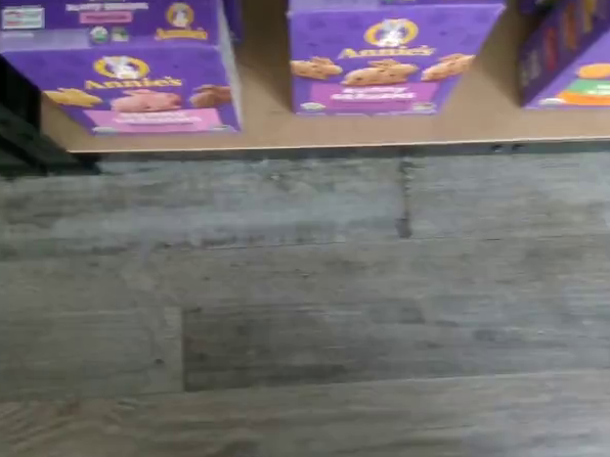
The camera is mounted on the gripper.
For point <142, 386> versus point <150, 82>, closer to the camera is point <150, 82>.
Point <433, 74> appears at a camera distance of 19.5 inches.
Going straight from point <609, 283> to point <433, 74> covers 12.3 inches.
Seen from the camera, point <137, 235> lies at a depth of 25.4 inches.
The actual distance between point <237, 192> and point <150, 82> is close to 8.7 inches.
